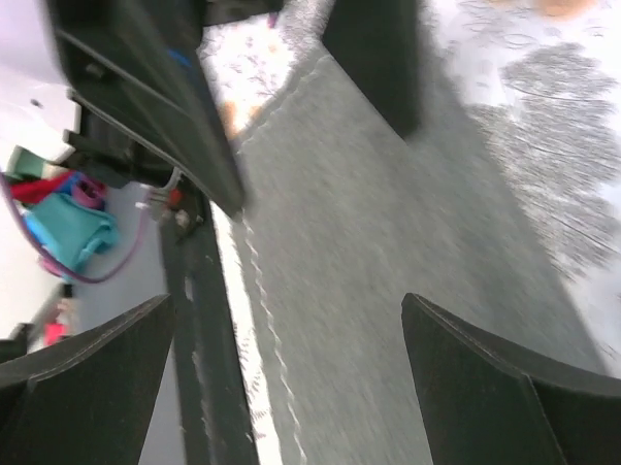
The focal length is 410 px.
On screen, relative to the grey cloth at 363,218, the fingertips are lower.
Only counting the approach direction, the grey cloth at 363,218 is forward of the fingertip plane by 13.3 centimetres.
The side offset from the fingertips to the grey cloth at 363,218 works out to 5.5 centimetres to the right.
